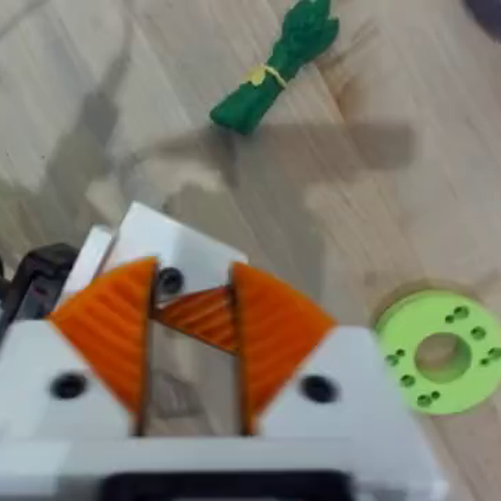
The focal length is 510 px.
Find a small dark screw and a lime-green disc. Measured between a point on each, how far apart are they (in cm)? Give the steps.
Small dark screw: pixel (319, 390), depth: about 12.3 cm
Lime-green disc: pixel (446, 388), depth: about 36.1 cm
Offset in the image plane: about 17.0 cm
Depth offset = 36.1 - 12.3 = 23.8 cm
Distance = sqrt(offset in the image plane^2 + depth offset^2) = sqrt(17.0^2 + 23.8^2) = 29.2 cm
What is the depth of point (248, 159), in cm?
36.3
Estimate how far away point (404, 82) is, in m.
0.343
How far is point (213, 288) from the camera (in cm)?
20.2
